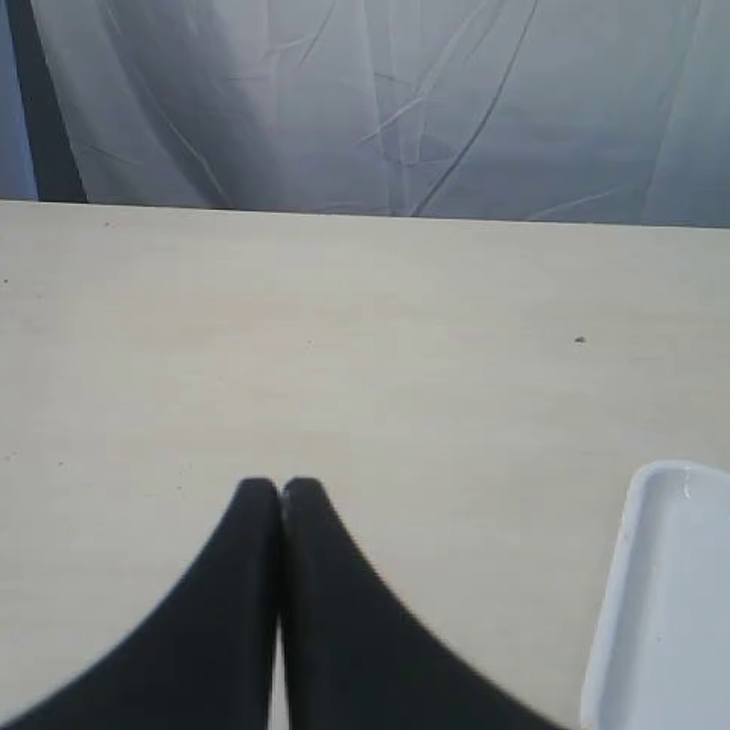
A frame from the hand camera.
**How far forward of the tool tip is the tray at (x=657, y=610), along the tool axis? Round it.**
15 cm

**If I wanted my jaws lined up with the tray at (x=657, y=610), how far would I slide sideways? Round it.**
16 cm to the right

**Camera frame question: should the TCP go up or down to point at the tray at (x=657, y=610)?**
down

